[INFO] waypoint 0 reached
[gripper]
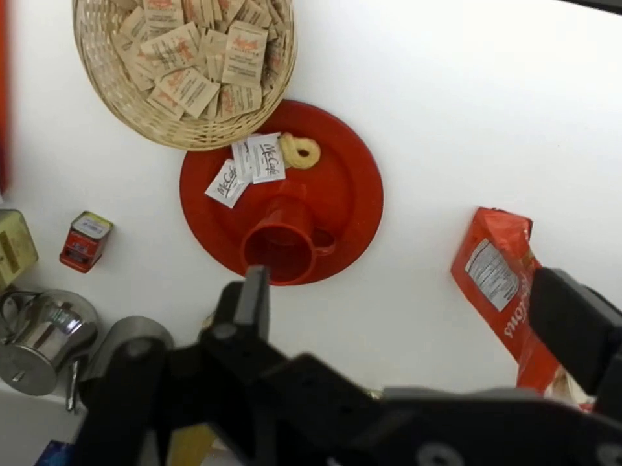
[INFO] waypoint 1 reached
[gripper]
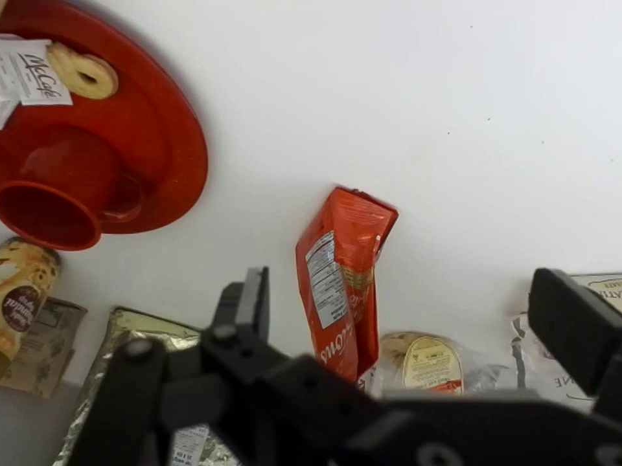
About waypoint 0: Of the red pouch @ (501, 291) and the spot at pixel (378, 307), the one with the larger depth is the spot at pixel (378, 307).
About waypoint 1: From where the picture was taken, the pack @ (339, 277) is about 43.4 centimeters away.
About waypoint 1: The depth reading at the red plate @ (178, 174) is 45.1 centimeters.
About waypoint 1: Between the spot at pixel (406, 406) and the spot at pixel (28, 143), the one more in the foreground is the spot at pixel (406, 406).
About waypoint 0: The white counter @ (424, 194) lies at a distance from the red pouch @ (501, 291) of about 15.3 centimeters.
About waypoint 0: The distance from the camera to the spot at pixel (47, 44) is 56.1 centimeters.
